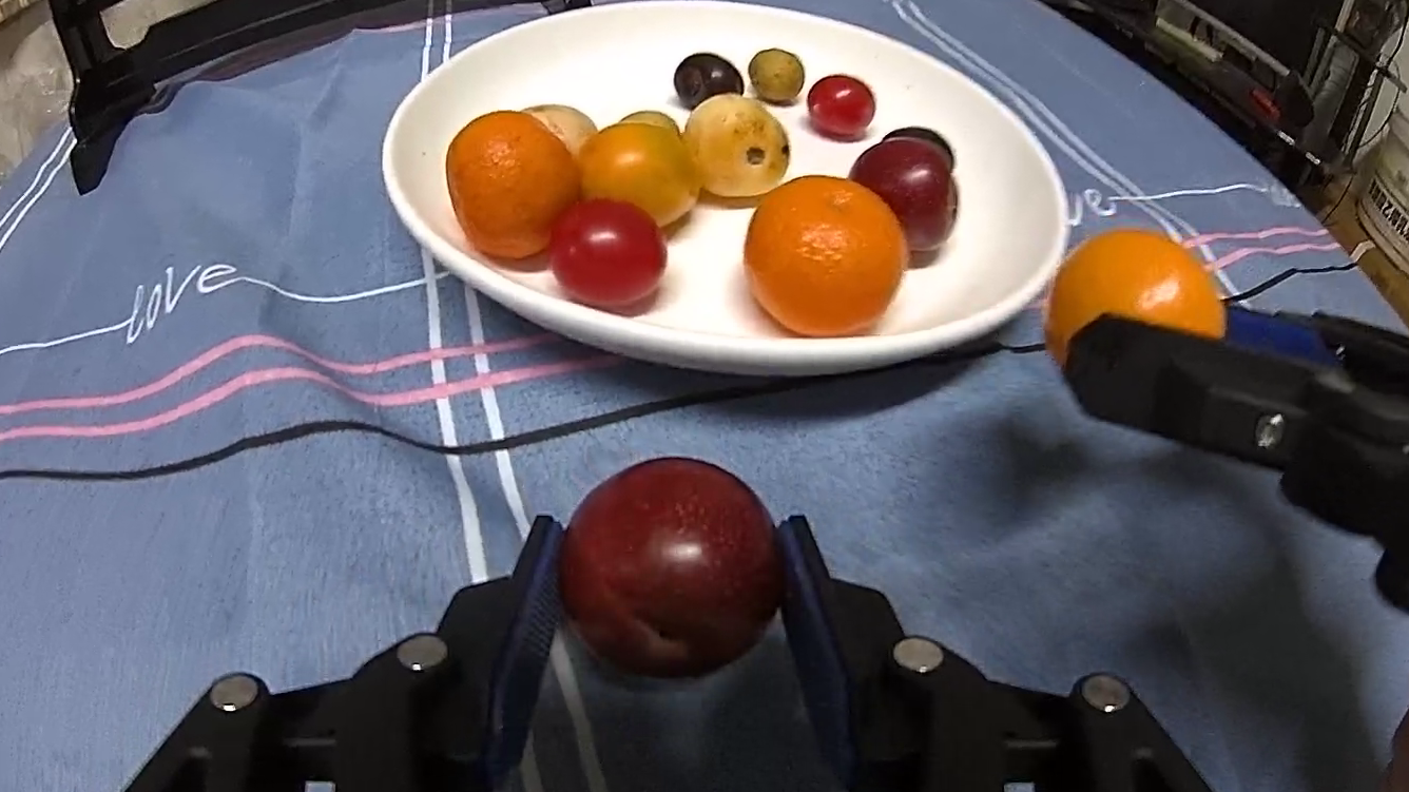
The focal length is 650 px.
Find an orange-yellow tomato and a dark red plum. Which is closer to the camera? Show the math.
Orange-yellow tomato: pixel (639, 172), depth ≈ 18.6 cm
Dark red plum: pixel (671, 567), depth ≈ 10.1 cm
Compare the depths: 10.1 < 18.6
Answer: dark red plum
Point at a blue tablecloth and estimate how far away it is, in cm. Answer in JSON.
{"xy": [141, 541], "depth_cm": 13.6}
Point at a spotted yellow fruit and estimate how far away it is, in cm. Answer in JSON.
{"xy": [737, 146], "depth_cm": 20.7}
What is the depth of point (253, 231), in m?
0.224
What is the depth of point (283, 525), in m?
0.144
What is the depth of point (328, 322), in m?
0.195
